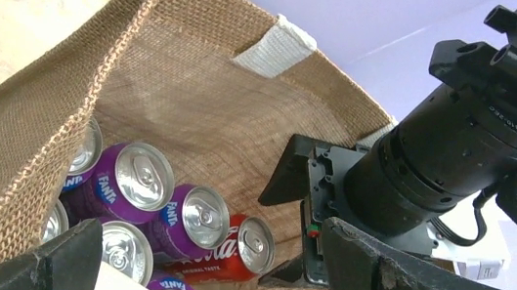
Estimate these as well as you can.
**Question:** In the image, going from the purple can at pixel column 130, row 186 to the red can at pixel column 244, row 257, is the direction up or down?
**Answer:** Down

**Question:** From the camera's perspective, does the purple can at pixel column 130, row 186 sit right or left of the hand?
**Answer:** Left

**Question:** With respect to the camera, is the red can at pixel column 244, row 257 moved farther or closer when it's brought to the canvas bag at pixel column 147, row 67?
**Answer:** Closer

